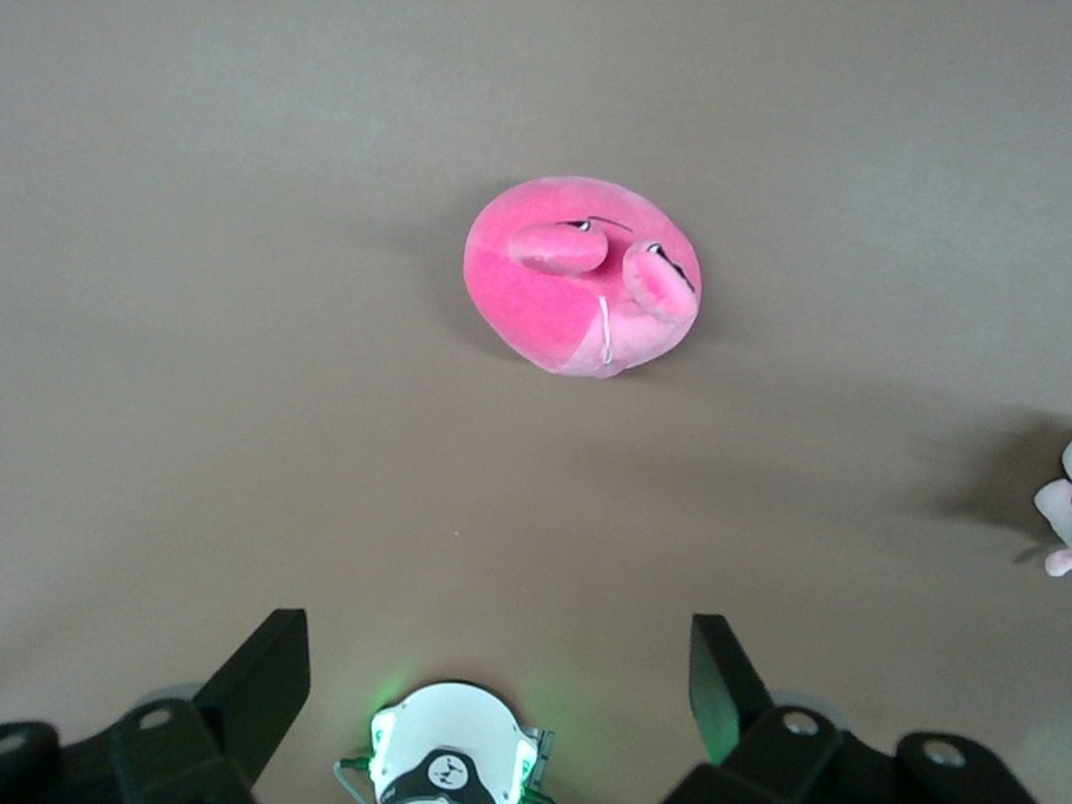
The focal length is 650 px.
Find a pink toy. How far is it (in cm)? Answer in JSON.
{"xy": [582, 275], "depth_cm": 43.2}
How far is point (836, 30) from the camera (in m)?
0.512
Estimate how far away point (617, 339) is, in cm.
46.9
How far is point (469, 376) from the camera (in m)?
0.607
